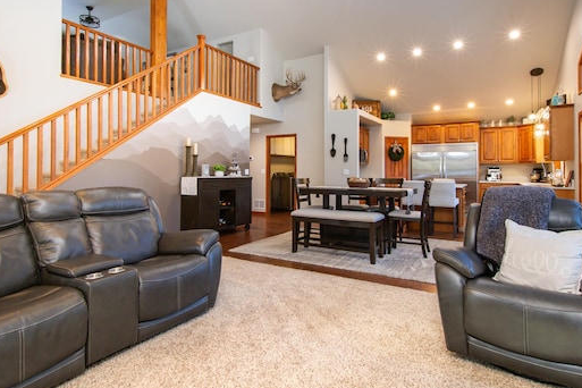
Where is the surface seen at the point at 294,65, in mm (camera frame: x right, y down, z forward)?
(59, -3032, 8323)

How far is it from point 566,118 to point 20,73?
7.79 m

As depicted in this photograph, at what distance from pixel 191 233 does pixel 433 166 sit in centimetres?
791

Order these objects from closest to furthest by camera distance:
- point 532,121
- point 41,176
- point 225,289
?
point 225,289 → point 41,176 → point 532,121

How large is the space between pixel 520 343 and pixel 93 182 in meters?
4.63

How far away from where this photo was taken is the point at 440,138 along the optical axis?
9391 mm

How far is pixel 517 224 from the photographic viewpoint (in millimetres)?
2315

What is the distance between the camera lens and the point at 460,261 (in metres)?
2.08

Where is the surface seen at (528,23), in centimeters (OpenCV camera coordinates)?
(396, -287, 620)

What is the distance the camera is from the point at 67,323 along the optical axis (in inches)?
65.7

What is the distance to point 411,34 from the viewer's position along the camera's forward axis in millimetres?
6805

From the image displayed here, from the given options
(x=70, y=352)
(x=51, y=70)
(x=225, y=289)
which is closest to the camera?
(x=70, y=352)

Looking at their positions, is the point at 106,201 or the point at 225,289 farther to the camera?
the point at 225,289

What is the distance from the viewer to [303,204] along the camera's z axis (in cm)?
905

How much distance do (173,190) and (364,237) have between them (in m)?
3.15

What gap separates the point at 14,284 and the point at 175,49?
27.2 ft

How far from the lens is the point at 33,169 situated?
13.6 feet

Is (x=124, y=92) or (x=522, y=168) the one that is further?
(x=522, y=168)

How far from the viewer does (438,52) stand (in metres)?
7.12

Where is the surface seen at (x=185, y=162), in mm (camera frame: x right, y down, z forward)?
(-1790, -526, 5840)

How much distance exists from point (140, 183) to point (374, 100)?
20.3ft

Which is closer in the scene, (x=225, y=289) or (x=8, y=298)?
(x=8, y=298)

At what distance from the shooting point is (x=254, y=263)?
4087 millimetres
